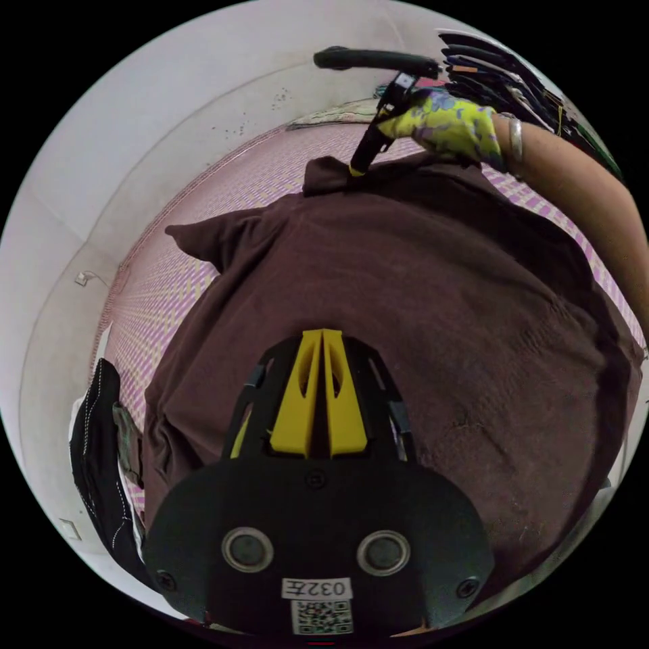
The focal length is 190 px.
the surface at (202, 197) depth estimate ... 73 centimeters
the surface at (191, 282) distance to camera ... 33 centimeters
the surface at (306, 228) z-depth ... 23 centimeters
the surface at (320, 268) rearward offset from the surface at (413, 313) ... 5 centimeters
the surface at (230, 283) vs the surface at (330, 284) nearer ... The surface at (330, 284)
